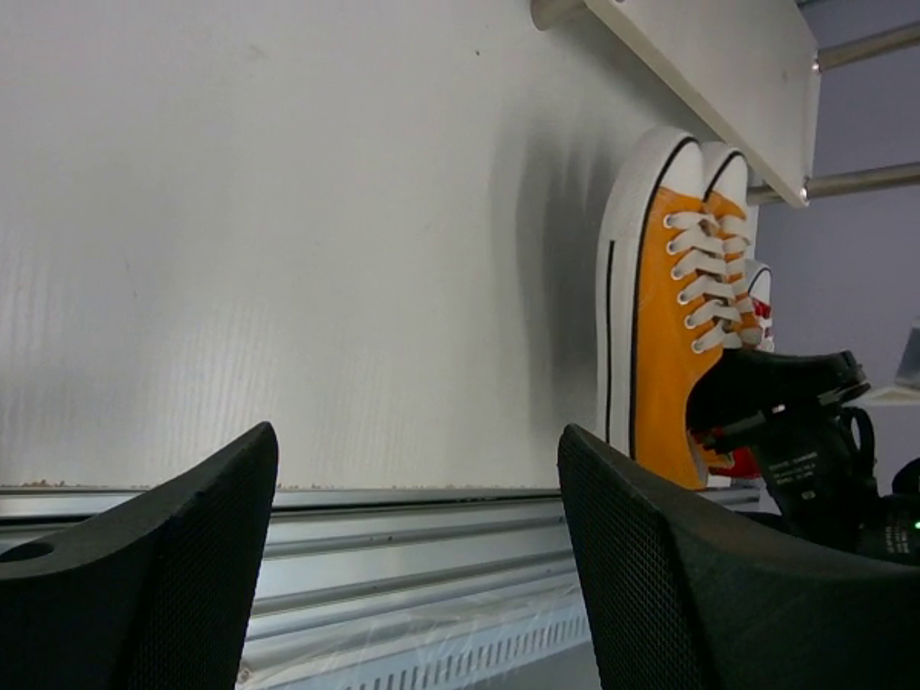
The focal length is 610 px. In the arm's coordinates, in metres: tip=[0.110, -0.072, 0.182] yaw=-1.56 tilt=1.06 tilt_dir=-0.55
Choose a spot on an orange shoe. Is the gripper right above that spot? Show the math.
Orange shoe: at (665, 295)
Spot straight below the gripper: (158, 400)
Error right in the image ≈ 0.277 m
Error up in the image ≈ 0.056 m
Image right, in the arm's axes = (cos(yaw), sin(yaw)) = (cos(-1.56), sin(-1.56)) = (0.011, -1.000)
Image up, in the arm's axes = (-sin(yaw), cos(yaw)) = (1.000, 0.011)
Move = error right × image right + error up × image up = 0.277 × (0.011, -1.000) + 0.056 × (1.000, 0.011) = (0.059, -0.276) m
Target = tip + move = (0.110, -0.072) + (0.059, -0.276) = (0.169, -0.348) m
Distance to move = √(0.059² + (-0.276)²) = 0.282 m
Lined up (within 0.02 m)? 0.282 ≥ 0.02, so no
